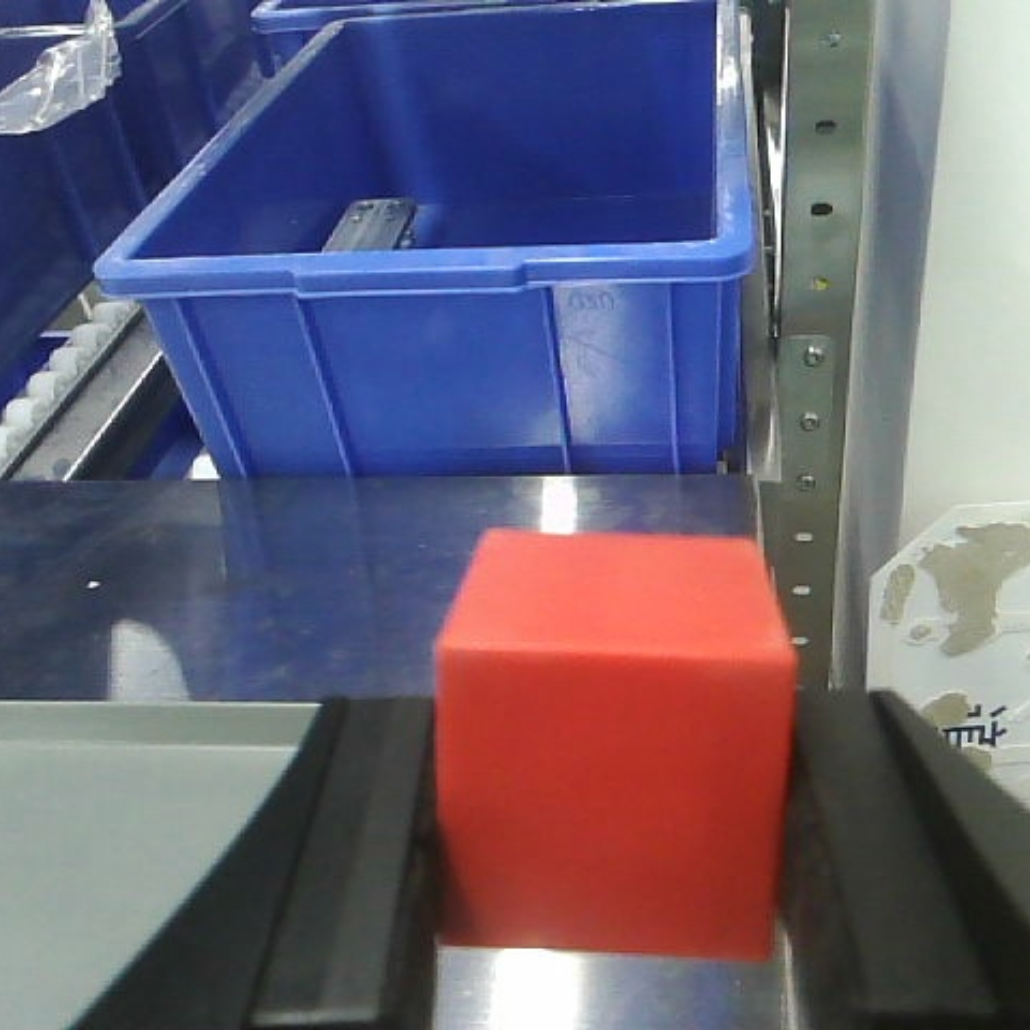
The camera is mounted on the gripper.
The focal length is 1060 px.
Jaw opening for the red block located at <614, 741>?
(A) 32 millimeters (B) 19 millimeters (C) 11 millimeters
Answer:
(A)
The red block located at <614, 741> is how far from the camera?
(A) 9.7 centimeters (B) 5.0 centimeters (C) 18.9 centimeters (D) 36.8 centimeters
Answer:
(A)
